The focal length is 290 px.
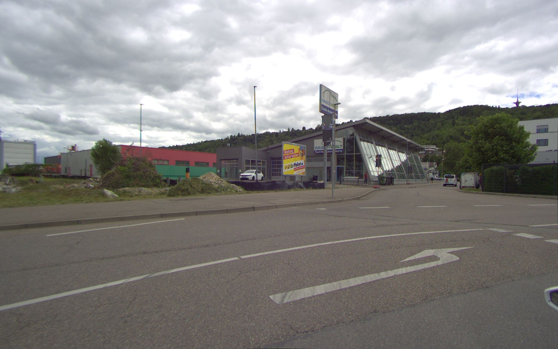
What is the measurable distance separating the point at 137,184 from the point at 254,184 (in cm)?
816

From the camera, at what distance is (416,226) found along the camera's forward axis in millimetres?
7911

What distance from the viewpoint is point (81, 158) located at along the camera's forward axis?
61586 mm

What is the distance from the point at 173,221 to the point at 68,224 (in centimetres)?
248

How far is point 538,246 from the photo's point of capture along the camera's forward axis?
6045 millimetres

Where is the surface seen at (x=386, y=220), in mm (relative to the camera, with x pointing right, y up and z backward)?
(3175, -1280, -8661)

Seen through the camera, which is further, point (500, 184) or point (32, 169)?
point (32, 169)

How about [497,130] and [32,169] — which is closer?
[497,130]

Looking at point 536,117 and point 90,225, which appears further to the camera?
point 536,117

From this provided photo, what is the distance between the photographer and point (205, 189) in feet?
50.6

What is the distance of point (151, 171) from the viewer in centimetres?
2222

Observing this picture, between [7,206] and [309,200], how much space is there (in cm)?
1064

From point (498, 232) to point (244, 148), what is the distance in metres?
43.5

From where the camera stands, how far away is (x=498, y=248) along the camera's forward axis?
5750 millimetres

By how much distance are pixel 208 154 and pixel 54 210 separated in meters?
57.4

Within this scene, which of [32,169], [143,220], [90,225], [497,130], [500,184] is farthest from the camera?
[32,169]

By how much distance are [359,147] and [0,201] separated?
3978cm

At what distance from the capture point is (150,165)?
2312 cm

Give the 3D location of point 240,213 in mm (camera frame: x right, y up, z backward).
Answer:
(-1317, -1159, -9260)

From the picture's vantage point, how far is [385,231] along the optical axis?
23.5 ft

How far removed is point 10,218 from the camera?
7.46 meters

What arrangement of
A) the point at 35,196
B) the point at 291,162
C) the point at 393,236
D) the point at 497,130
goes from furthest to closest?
the point at 497,130 > the point at 291,162 > the point at 35,196 > the point at 393,236

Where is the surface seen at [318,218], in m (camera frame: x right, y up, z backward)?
(1.14, -1.23, -8.83)
